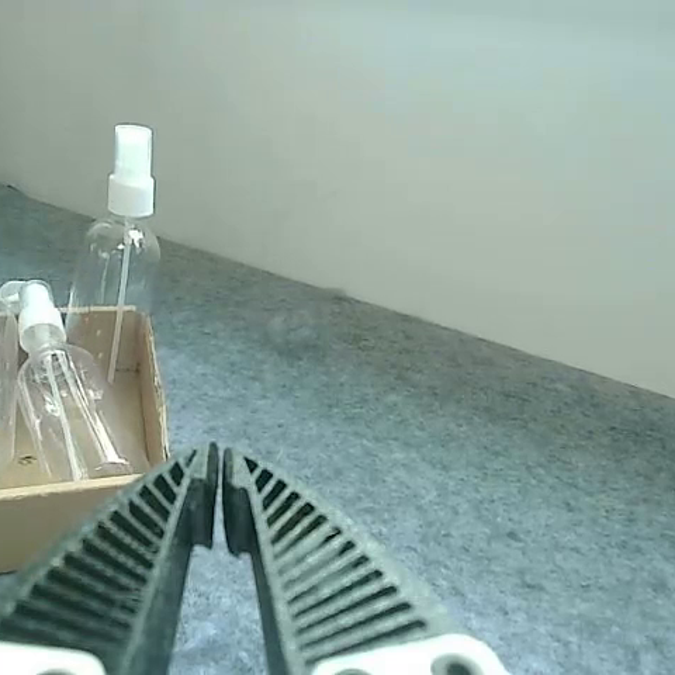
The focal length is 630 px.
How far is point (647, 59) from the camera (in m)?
0.342
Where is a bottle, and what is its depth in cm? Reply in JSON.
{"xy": [117, 263], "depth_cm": 32.8}
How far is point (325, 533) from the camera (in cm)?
10.0
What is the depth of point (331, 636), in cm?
8.0
